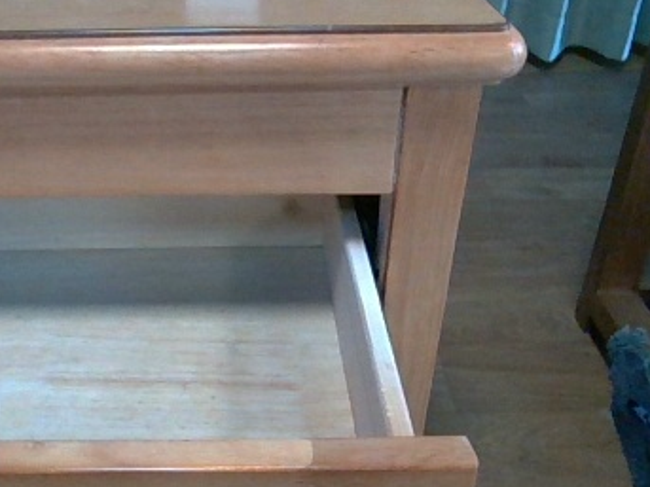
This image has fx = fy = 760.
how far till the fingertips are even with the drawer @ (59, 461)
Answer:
Approx. 10.0 cm.
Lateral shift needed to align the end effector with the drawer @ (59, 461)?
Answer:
Left by 6.5 cm.
